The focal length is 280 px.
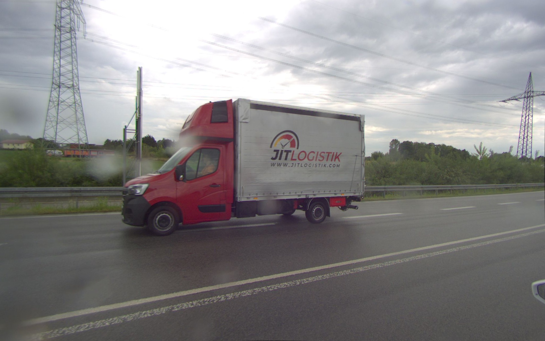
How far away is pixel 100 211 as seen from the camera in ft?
30.3

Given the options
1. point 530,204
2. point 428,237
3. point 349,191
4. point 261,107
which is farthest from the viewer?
point 530,204

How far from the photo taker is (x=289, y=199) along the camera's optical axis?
7.67 meters

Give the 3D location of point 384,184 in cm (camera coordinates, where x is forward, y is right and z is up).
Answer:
(947, 373, -40)

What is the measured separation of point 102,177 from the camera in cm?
2476

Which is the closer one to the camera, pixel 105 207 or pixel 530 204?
pixel 105 207

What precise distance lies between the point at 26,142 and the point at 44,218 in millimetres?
21985

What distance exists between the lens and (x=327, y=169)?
27.3 ft

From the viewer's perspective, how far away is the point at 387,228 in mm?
7566

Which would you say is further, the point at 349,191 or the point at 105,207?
the point at 105,207

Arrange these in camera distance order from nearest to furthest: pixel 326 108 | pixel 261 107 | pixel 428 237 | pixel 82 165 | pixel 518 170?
1. pixel 428 237
2. pixel 261 107
3. pixel 326 108
4. pixel 82 165
5. pixel 518 170

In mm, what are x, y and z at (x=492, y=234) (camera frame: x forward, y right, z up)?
(7047, 5506, -1490)

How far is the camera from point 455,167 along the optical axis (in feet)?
101

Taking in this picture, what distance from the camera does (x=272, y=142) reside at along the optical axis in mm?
7583

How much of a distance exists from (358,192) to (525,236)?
165 inches

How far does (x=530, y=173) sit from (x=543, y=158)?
9.42 metres

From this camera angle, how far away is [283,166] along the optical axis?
7611 mm

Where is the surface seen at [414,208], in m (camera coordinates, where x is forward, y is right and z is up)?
(11.69, 5.87, -1.45)

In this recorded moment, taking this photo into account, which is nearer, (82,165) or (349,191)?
(349,191)

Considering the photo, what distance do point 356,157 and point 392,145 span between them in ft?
5.20

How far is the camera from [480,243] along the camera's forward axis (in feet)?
20.2

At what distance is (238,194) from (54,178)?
976 inches

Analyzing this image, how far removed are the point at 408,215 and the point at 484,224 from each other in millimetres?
2187
